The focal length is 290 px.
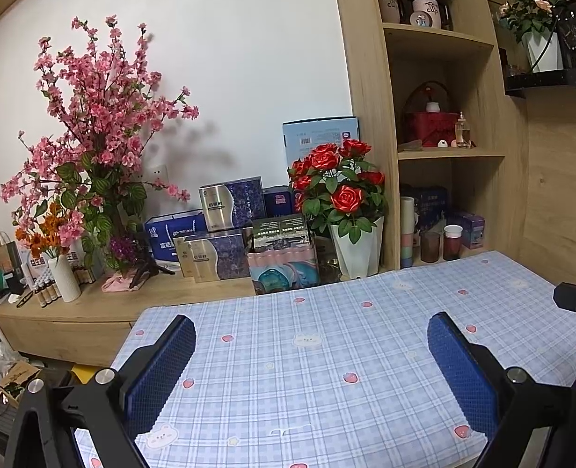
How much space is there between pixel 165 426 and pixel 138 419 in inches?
18.72

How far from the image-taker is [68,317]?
0.855 meters

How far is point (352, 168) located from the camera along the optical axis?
0.762 m

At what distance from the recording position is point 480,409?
0.060 metres

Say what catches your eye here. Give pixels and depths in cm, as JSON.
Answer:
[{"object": "table", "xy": [311, 367], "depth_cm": 52.5}, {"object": "tall pink blossom arrangement", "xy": [96, 128], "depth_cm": 72.3}]

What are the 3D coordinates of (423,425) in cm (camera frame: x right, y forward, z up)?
(20.6, 34.1, -30.3)

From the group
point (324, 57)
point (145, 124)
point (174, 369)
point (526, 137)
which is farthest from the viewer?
point (145, 124)

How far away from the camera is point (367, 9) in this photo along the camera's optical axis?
618mm

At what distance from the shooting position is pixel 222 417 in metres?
0.422

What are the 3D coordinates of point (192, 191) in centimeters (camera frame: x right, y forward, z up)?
(-39.2, 112.0, 17.3)

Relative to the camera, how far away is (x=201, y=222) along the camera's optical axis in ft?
3.452

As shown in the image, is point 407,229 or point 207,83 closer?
point 407,229

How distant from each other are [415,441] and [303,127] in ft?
3.138

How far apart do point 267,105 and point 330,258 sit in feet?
2.055

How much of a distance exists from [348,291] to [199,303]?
1.433 ft

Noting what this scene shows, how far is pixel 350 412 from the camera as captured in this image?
40.5 cm

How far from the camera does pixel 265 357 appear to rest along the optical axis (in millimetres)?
570

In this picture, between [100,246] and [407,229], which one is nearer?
[407,229]
